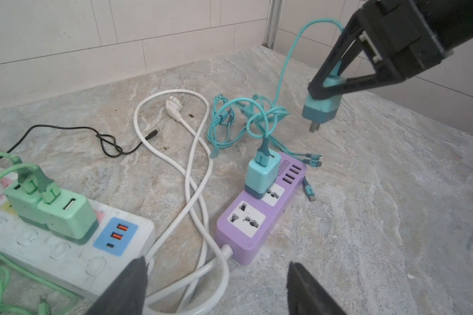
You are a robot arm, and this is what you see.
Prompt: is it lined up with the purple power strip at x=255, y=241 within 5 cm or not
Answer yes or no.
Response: No.

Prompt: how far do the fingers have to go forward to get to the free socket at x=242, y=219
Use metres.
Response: 0.140 m.

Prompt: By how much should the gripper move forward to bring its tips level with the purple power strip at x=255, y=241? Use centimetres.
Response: 11.6 cm.

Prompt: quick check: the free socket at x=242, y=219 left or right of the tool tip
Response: Right.

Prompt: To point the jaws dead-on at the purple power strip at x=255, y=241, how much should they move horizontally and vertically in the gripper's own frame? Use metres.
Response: Right 0.045 m; down 0.122 m.

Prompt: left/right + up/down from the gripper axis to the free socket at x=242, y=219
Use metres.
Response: Right 0.034 m; down 0.116 m.

